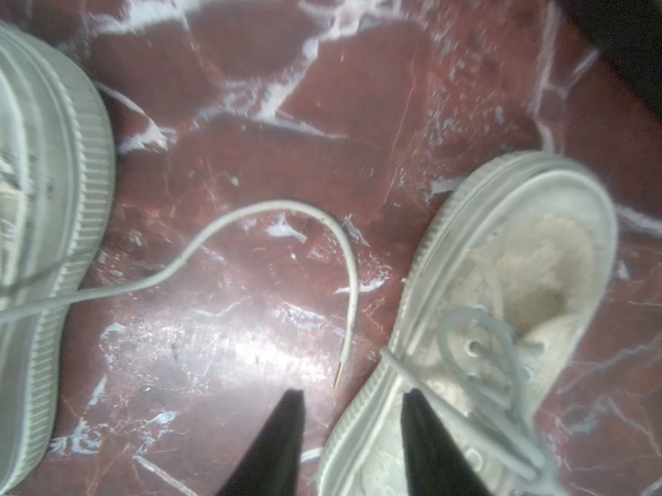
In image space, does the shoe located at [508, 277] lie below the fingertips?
no

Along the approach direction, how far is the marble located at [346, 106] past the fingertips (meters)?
0.129 meters

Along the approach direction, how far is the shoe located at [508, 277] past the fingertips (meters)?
0.058 meters

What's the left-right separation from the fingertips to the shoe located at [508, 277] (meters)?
right: 0.079 meters

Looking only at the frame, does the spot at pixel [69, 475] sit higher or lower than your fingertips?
lower

